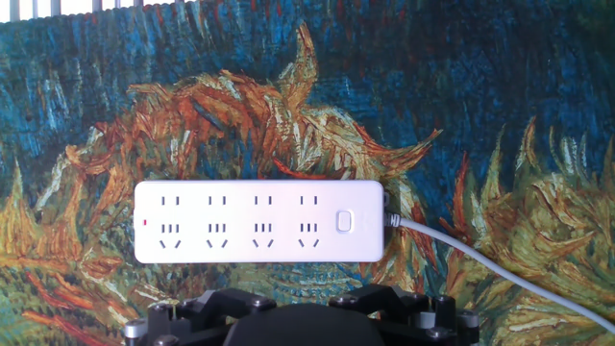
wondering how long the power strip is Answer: Measured along its longest side, the power strip is about 9.0 in.
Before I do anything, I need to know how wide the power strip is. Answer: Measured across, the power strip comes to 2.9 in.
